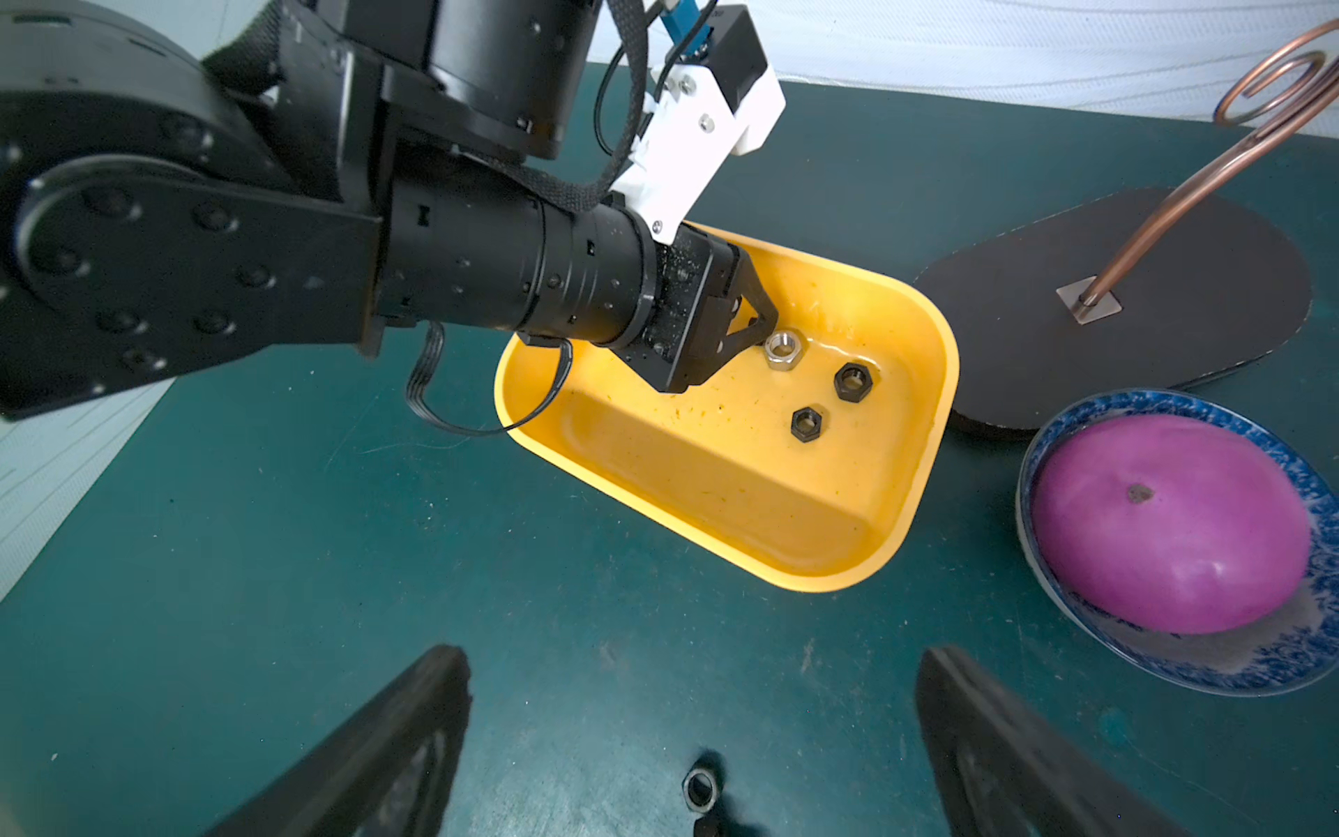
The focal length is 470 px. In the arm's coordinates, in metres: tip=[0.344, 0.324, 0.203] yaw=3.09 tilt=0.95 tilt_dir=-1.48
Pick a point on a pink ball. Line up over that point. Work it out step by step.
Pink ball: at (1167, 522)
Going straight down, the gripper lands at: (751, 672)
Gap right in the image ≈ 0.170 m
Gap up in the image ≈ 0.051 m
Image right, in the arm's axes = (cos(yaw), sin(yaw)) = (cos(3.09), sin(3.09)) = (-0.999, 0.052)
Image up, in the arm's axes = (-sin(yaw), cos(yaw)) = (-0.052, -0.999)
Move = gap right × image right + gap up × image up = 0.170 × (-0.999, 0.052) + 0.051 × (-0.052, -0.999) = (-0.172, -0.042) m
Target = tip + move = (0.344, 0.324) + (-0.172, -0.042) = (0.172, 0.282) m
Distance to move = √((-0.172)² + (-0.042)²) = 0.177 m
Already lined up (within 0.02 m)? 0.177 ≥ 0.02, so no
